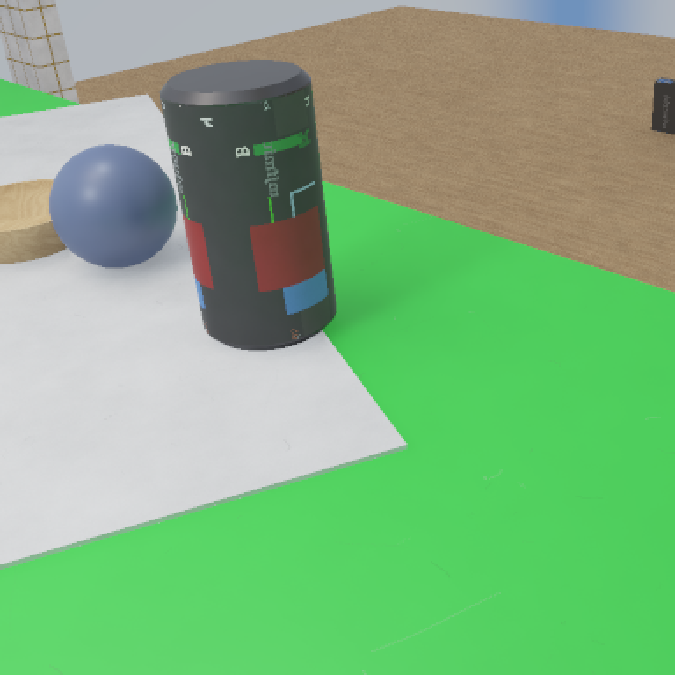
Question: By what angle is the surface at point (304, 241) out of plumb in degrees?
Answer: 0

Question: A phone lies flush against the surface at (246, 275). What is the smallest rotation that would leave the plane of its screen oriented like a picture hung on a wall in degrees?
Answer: 0

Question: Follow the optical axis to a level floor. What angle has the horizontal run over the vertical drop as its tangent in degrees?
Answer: 62

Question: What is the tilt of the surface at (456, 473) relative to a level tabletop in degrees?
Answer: 0

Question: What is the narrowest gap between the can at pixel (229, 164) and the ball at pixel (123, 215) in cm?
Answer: 6.0

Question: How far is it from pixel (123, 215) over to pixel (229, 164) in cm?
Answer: 12.9

